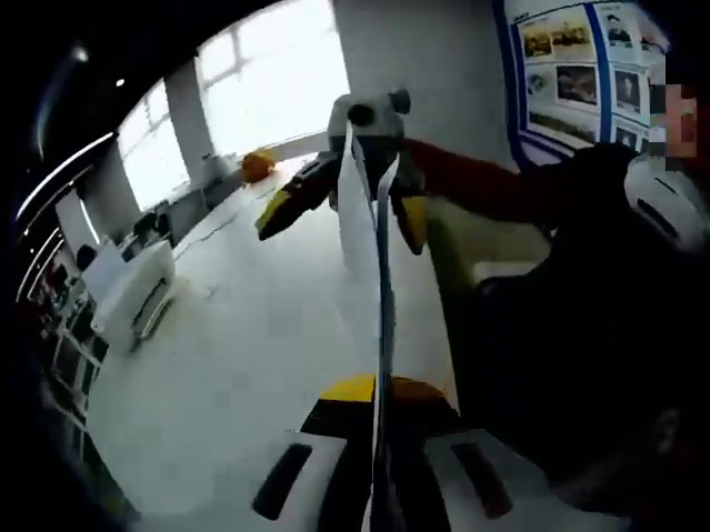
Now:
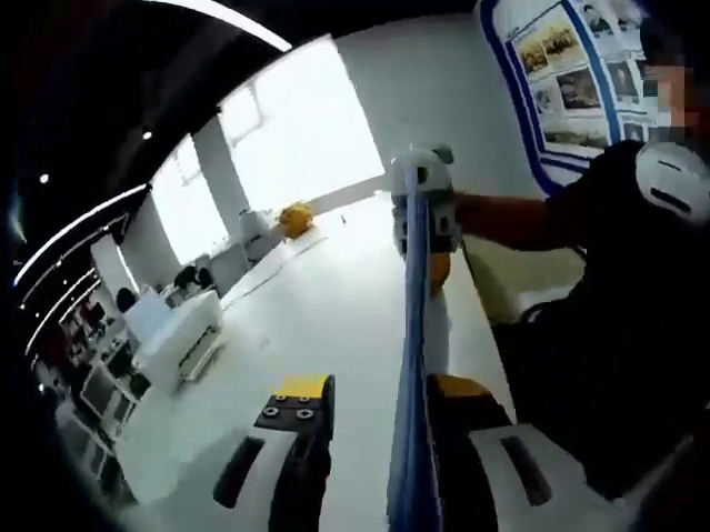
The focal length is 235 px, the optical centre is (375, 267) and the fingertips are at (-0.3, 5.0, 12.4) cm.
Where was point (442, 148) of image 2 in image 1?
[401, 93]
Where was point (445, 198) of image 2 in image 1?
[394, 146]
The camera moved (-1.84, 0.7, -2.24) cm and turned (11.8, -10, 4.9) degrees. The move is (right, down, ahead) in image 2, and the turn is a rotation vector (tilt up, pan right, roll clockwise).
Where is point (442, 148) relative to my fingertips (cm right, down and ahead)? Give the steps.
Match in image 1: (401, 93)
Lens distortion: too large to triangulate
Depth ≈ 25.8 cm
Right of the camera ≈ 8.4 cm
Down from the camera ≈ -14.8 cm
Offset = (right, down, depth) - fingertips = (8.4, -14.8, 25.8) - (-0.3, 5.0, 12.4) = (8.7, -19.8, 13.4) cm
Is that point where the fingertips would close? no
